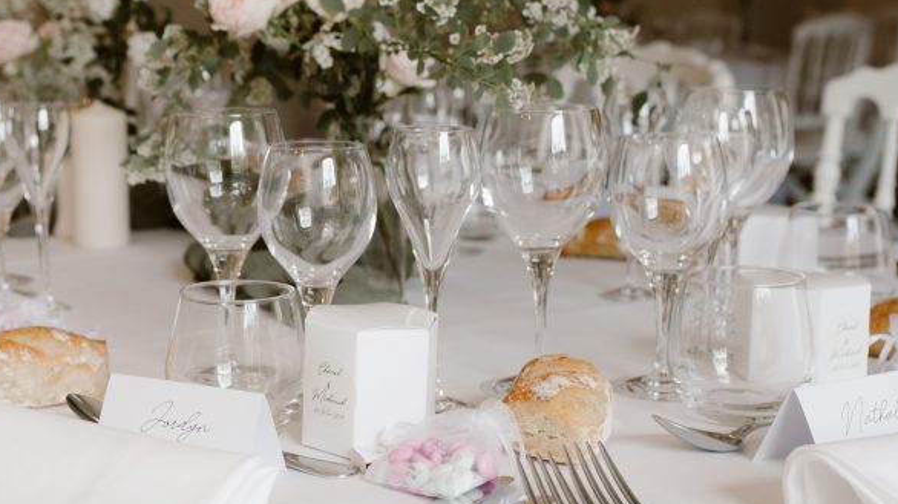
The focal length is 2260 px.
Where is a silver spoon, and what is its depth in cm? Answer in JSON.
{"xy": [288, 458], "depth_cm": 116.5}
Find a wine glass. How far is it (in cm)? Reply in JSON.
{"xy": [432, 199], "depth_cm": 125.4}
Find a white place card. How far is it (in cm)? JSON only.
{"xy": [193, 415], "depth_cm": 113.6}
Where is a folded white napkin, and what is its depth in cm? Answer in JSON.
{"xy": [25, 503], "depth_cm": 106.0}
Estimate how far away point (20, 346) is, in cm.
126.3
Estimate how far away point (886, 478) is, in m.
1.034
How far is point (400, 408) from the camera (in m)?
1.159
